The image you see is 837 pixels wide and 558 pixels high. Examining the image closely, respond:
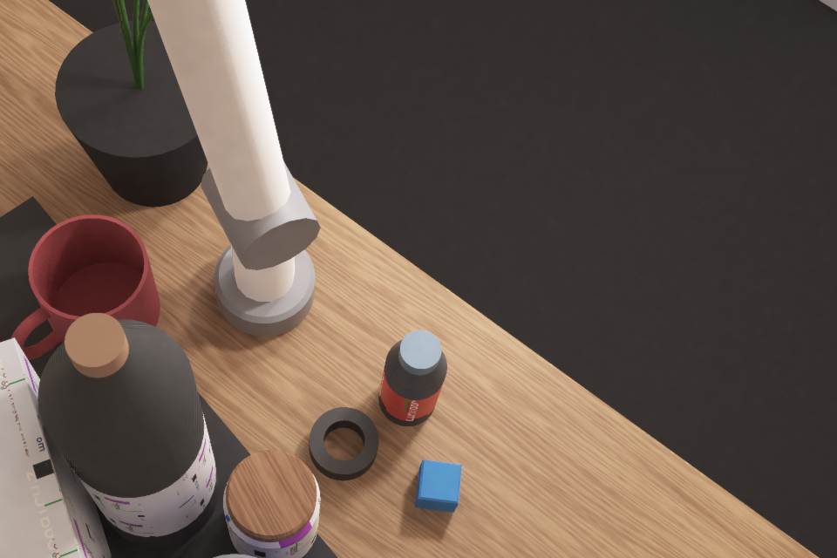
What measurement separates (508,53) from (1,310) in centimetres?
136.1

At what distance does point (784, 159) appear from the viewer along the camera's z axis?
2053 mm

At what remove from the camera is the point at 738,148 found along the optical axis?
2.053 meters

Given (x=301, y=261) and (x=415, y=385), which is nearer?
(x=415, y=385)

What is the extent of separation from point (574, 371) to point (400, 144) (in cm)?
50.4

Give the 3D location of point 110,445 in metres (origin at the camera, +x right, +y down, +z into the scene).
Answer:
(-0.170, 0.092, 0.622)

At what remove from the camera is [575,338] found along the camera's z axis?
1863mm

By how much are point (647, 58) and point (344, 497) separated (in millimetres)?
1457

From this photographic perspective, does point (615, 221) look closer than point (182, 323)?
No

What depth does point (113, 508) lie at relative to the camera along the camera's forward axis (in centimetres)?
73.7

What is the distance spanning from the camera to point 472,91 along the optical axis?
2049mm

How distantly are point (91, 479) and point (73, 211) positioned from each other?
341mm

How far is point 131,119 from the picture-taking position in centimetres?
86.3

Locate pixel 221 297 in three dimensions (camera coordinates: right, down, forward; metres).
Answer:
(-0.157, 0.015, 0.897)

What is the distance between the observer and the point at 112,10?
2.046 m

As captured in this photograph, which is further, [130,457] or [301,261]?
[301,261]

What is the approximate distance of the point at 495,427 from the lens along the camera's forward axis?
2.980 ft

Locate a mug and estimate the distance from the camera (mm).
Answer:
(88, 278), 921 mm
